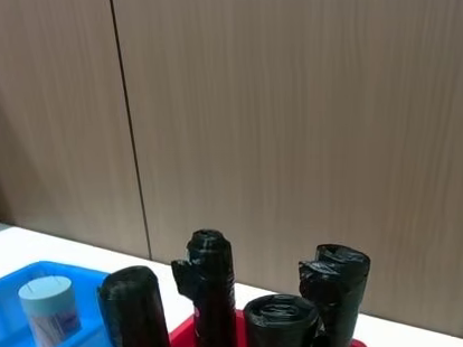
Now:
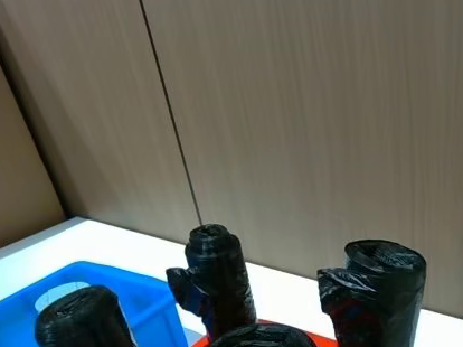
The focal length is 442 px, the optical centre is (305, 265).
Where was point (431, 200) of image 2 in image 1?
[356, 224]
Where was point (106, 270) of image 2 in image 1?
[73, 269]
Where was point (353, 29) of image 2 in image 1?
[307, 94]
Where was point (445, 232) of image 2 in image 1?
[365, 249]
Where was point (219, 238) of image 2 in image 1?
[217, 239]
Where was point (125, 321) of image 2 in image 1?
[159, 293]
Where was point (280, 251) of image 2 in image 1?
hidden
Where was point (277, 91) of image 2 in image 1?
[238, 129]
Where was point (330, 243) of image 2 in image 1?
[271, 255]
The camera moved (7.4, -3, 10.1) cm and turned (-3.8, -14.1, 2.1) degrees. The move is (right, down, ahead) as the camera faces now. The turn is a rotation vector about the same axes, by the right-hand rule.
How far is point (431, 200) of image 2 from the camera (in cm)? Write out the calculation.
In image 1: (356, 224)
Lens distortion: small
Corrected for the turn = (356, 224) rotated by (3.8, 14.1, -2.1) degrees = (471, 187)
Shift in x = 471 − 431 = 40 px
Pixels from centre = 471 − 305 = 166 px
Depth = (focal length × move right − pixels from centre × move ahead) / shift = (442 × 7.4 − 166 × 10.1) / 40 = (3270.8 − 1676.6) / 40 = 1594.2 / 40 = 39.9 cm
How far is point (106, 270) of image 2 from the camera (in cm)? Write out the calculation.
In image 1: (73, 269)
Lens distortion: small
Corrected for the turn = (73, 269) rotated by (3.8, 14.1, -2.1) degrees = (198, 246)
Shift in x = 198 − 106 = 92 px
Pixels from centre = 198 − 305 = -107 px
Depth = (focal length × move right − pixels from centre × move ahead) / shift = (442 × 7.4 − (-107) × 10.1) / 92 = (3270.8 − (-1080.7)) / 92 = 4351.5 / 92 = 47.3 cm
